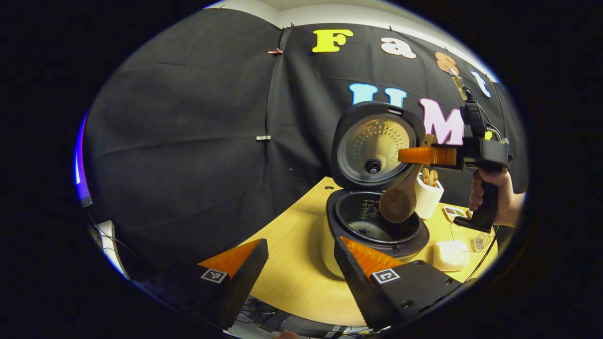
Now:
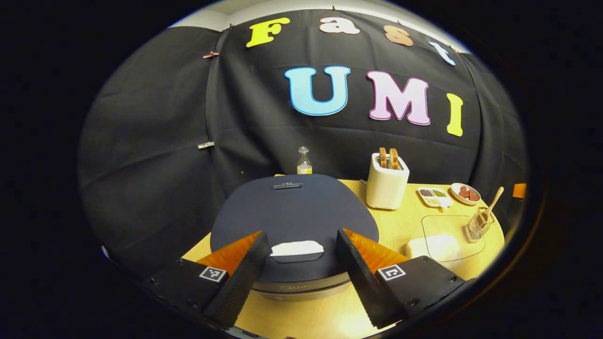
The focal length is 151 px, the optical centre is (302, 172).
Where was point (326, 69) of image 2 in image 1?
[386, 90]
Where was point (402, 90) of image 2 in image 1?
[446, 119]
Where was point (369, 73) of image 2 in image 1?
[421, 100]
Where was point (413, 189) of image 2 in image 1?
[440, 206]
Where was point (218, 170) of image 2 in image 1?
[268, 164]
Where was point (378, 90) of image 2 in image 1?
[426, 116]
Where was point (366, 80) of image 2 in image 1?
[418, 105]
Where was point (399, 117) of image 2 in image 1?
[440, 142]
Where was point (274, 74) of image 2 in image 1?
[339, 85]
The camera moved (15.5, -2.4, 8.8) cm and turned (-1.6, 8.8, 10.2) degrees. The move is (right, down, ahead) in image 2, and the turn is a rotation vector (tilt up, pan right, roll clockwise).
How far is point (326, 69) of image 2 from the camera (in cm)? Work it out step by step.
In image 1: (386, 90)
Lens distortion: too large to triangulate
Depth by eye ≈ 59.0 cm
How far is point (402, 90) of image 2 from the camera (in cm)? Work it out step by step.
In image 1: (446, 119)
Lens distortion: too large to triangulate
Depth by eye ≈ 52.5 cm
